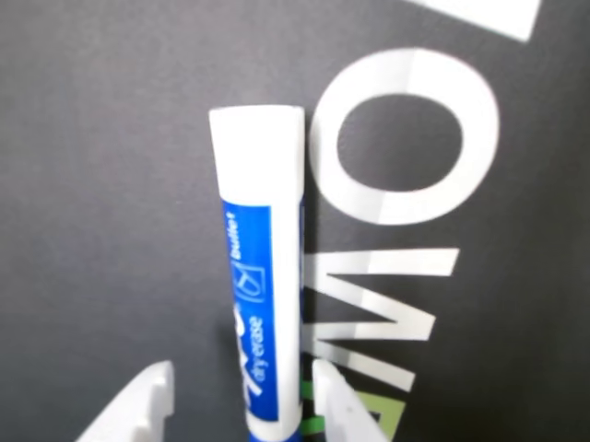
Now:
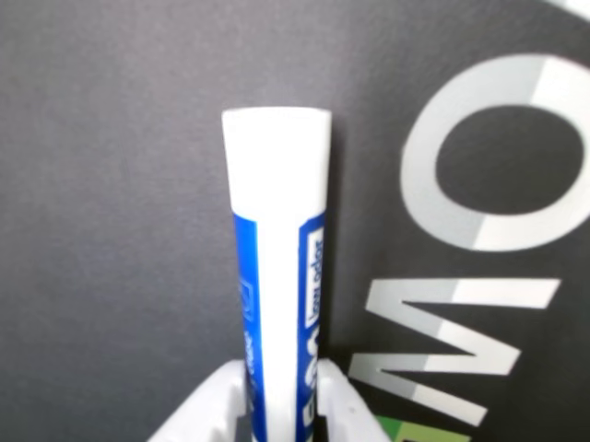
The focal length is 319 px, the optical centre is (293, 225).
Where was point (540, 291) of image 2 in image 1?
[444, 260]
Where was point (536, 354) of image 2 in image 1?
[448, 319]
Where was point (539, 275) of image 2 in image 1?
[440, 245]
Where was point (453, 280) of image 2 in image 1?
[366, 252]
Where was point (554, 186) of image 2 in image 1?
[440, 164]
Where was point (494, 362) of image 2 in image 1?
[414, 328]
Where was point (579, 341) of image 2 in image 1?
[489, 306]
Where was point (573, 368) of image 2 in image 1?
[489, 333]
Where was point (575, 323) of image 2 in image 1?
[482, 289]
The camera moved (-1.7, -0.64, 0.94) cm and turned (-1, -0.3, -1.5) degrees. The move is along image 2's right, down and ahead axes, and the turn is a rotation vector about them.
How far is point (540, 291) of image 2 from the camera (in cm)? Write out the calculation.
Same point in image 1: (444, 260)
Lens distortion: small
Corrected for the turn = (444, 260) rotated by (1, 0.3, 1.5) degrees = (445, 258)
Disparity in x = 445 - 540 = -95 px
Pixels from centre = 445 - 293 = 152 px
Depth = (focal length * move right - pixels from centre * move ahead) / disparity = (319 * (-1.7) - 152 * 0.94) / (-95) = (-542.3 - 142.88) / (-95) = -685.18 / (-95) = 7.2 cm
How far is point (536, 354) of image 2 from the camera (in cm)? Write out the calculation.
Same point in image 1: (448, 319)
Lens distortion: small
Corrected for the turn = (448, 319) rotated by (1, 0.3, 1.5) degrees = (447, 317)
Disparity in x = 447 - 536 = -89 px
Pixels from centre = 447 - 293 = 154 px
Depth = (focal length * move right - pixels from centre * move ahead) / disparity = (319 * (-1.7) - 154 * 0.94) / (-89) = (-542.3 - 144.76) / (-89) = -687.06 / (-89) = 7.7 cm
